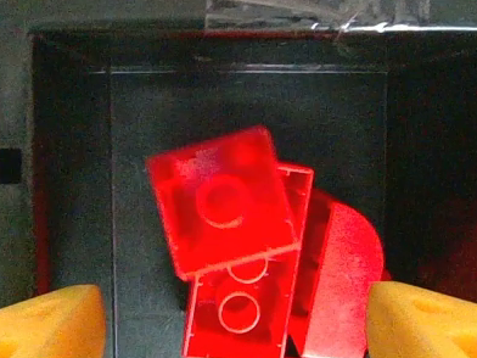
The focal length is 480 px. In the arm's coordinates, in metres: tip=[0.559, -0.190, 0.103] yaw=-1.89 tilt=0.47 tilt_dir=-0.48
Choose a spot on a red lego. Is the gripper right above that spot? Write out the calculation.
Red lego: at (223, 205)
Spot straight below the gripper: (223, 254)
Error right in the image ≈ 0.001 m
Error up in the image ≈ 0.014 m
Image right, in the arm's axes = (cos(yaw), sin(yaw)) = (cos(-1.89), sin(-1.89)) = (-0.314, -0.949)
Image up, in the arm's axes = (-sin(yaw), cos(yaw)) = (0.949, -0.314)
Move = error right · image right + error up · image up = 0.001 · (-0.314, -0.949) + 0.014 · (0.949, -0.314) = (0.013, -0.005) m
Target = tip + move = (0.559, -0.190) + (0.013, -0.005) = (0.572, -0.195) m
Distance to move = √(0.013² + (-0.005)²) = 0.014 m
Lined up (within 0.02 m)? 0.014 < 0.02, so yes
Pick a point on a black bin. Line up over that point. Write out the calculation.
Black bin: at (5, 107)
Spot straight below the gripper: (223, 254)
Error right in the image ≈ -0.043 m
Error up in the image ≈ 0.040 m
Image right, in the arm's axes = (cos(yaw), sin(yaw)) = (cos(-1.89), sin(-1.89)) = (-0.314, -0.949)
Image up, in the arm's axes = (-sin(yaw), cos(yaw)) = (0.949, -0.314)
Move = error right · image right + error up · image up = -0.043 · (-0.314, -0.949) + 0.040 · (0.949, -0.314) = (0.051, 0.028) m
Target = tip + move = (0.559, -0.190) + (0.051, 0.028) = (0.610, -0.162) m
Distance to move = √(0.051² + 0.028²) = 0.058 m
Lined up to begin with (within 0.02 m)? 0.058 ≥ 0.02, so no
